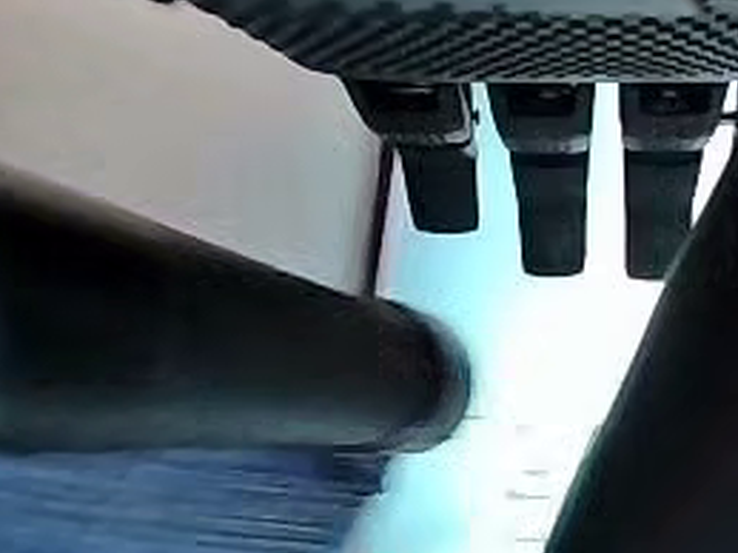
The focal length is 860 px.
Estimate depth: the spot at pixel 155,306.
approximately 0.097 metres
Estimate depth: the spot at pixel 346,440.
approximately 0.126 metres
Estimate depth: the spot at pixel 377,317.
approximately 0.125 metres
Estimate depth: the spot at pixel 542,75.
approximately 0.087 metres
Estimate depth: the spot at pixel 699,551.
approximately 0.056 metres
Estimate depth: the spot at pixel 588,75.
approximately 0.086 metres
